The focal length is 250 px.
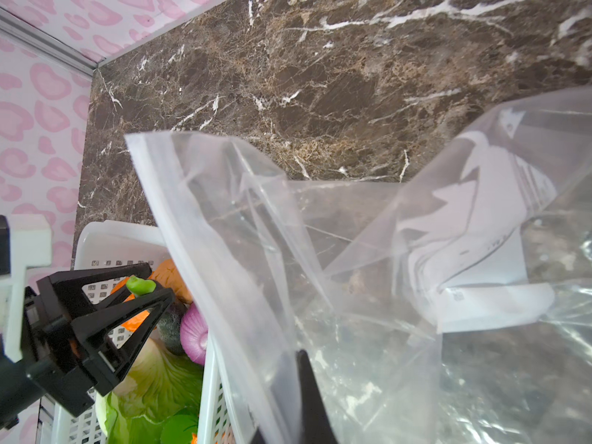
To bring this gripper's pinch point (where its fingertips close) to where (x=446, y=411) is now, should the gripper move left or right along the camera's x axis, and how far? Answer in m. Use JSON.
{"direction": "right", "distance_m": 0.130}

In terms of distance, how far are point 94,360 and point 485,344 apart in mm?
309

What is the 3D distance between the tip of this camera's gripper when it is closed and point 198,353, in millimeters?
215

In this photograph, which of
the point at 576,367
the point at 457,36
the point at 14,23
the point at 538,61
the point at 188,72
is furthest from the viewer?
the point at 14,23

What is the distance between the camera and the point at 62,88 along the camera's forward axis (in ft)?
1.94

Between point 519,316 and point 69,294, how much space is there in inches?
15.25

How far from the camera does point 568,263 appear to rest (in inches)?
7.39

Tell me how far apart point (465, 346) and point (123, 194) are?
571mm

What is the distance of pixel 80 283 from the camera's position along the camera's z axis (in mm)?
232

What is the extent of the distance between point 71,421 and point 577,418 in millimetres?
529

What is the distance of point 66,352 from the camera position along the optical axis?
7.32 inches

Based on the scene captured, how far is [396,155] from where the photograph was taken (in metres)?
0.25

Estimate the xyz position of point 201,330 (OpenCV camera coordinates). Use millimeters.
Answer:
(-100, 107, 262)

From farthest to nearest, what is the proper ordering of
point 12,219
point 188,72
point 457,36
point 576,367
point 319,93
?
point 188,72 > point 319,93 > point 457,36 > point 576,367 > point 12,219

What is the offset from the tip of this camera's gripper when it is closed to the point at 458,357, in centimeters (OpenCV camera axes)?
(14.0, 5.7, 11.9)

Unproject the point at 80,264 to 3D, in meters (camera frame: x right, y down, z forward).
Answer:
(-0.290, 0.053, 0.330)

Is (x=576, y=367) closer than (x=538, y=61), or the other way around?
(x=576, y=367)

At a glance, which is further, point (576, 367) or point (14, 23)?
point (14, 23)

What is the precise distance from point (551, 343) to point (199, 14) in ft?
1.93

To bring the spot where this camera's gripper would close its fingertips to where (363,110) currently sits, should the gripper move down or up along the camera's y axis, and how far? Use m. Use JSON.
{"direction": "up", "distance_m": 0.163}

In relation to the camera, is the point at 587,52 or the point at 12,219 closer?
the point at 12,219

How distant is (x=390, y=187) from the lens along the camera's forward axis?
0.824 feet

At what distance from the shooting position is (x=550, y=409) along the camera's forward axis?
18.6 cm

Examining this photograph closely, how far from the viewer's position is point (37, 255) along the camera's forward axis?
16.5 centimetres

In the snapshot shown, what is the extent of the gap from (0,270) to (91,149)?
0.52 meters

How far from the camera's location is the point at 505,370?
0.20m

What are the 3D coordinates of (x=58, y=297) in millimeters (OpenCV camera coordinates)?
(-204, 61, 210)
